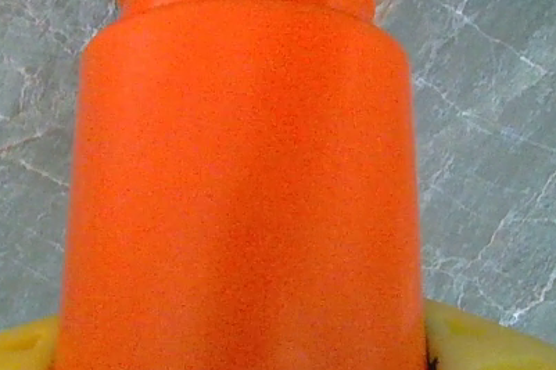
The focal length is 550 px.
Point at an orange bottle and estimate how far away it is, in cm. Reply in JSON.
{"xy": [244, 324], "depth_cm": 6.1}
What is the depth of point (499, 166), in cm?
14.4
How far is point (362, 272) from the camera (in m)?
0.066
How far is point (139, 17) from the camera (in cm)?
7.2
